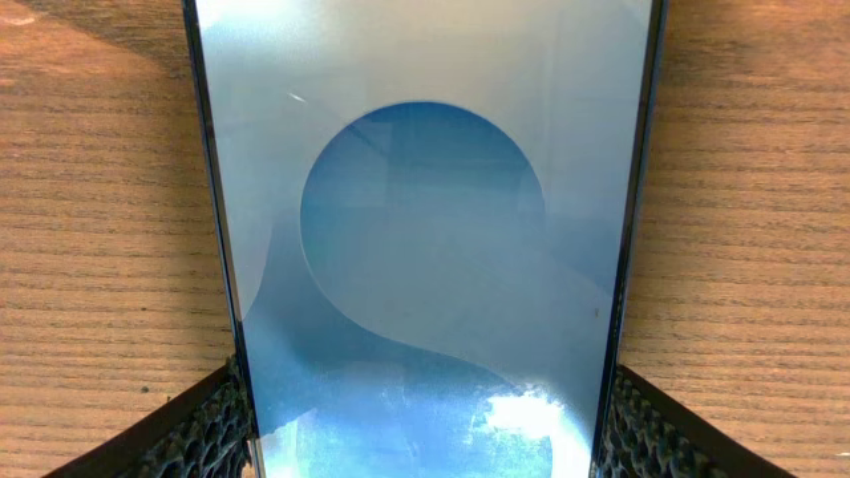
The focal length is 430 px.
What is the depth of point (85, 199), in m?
0.087
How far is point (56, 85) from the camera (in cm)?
8.0
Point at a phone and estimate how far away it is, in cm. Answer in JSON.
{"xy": [426, 126], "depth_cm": 7.5}
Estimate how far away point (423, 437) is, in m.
0.093
